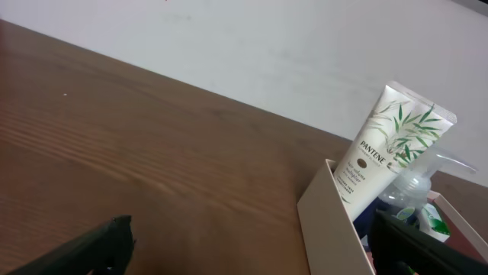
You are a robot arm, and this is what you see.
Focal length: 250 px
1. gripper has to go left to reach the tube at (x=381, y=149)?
No.
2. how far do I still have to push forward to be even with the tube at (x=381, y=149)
~15.2 cm.
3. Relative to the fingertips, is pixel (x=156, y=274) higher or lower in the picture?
Lower.
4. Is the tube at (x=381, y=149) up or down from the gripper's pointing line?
Down.
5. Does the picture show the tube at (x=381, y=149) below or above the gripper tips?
Above.
